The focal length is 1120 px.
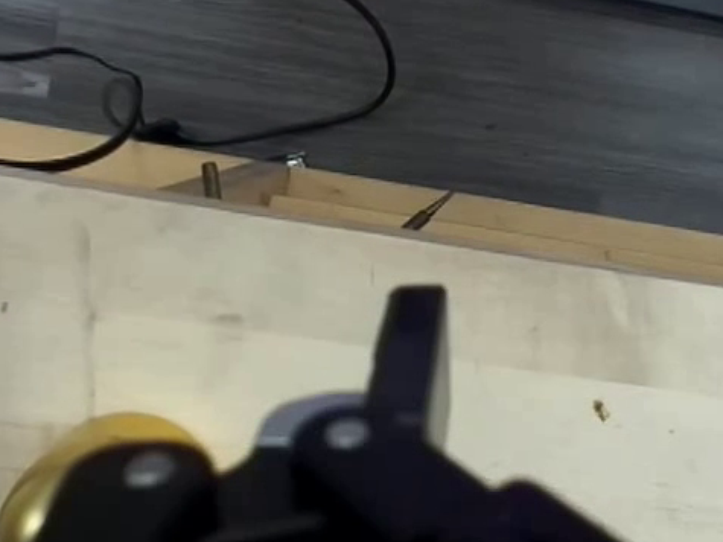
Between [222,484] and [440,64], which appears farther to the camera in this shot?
[440,64]

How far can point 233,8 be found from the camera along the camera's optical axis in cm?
140.3

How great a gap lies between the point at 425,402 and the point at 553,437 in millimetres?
331

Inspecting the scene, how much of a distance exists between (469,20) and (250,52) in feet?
0.897

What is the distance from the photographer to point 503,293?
0.439 metres

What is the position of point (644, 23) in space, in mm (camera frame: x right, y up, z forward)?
(357, 314, 1364)

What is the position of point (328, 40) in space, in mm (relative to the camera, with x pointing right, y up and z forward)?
(-39, 286, 1393)

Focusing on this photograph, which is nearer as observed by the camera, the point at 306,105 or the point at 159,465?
the point at 159,465

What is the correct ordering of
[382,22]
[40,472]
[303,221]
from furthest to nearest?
[382,22]
[303,221]
[40,472]

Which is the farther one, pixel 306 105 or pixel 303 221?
pixel 306 105

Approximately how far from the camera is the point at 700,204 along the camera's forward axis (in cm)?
140.5

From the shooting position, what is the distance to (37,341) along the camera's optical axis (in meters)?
0.449

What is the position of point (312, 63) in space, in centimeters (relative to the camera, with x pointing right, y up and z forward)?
(-5.8, 25.8, 139.8)

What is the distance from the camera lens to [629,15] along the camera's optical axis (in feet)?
4.474

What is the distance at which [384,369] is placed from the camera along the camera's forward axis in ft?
0.432

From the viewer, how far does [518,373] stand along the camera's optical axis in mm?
443

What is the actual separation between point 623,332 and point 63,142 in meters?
0.882

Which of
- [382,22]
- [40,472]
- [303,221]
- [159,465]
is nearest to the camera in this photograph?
[159,465]

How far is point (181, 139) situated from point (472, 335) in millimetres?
1013

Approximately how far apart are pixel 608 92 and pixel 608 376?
3.293 feet

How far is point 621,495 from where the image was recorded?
1.471 ft

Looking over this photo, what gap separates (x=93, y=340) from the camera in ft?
1.470

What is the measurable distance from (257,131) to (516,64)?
33.3 centimetres
